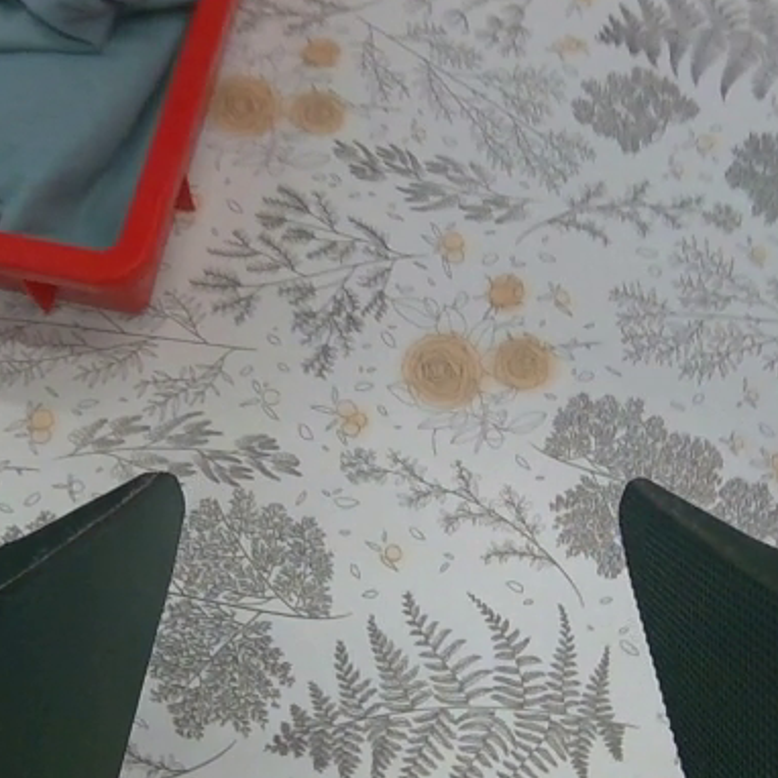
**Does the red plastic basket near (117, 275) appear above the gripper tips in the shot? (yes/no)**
Yes.

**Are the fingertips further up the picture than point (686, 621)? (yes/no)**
Yes.

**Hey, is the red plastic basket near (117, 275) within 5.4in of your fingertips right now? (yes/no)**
No.

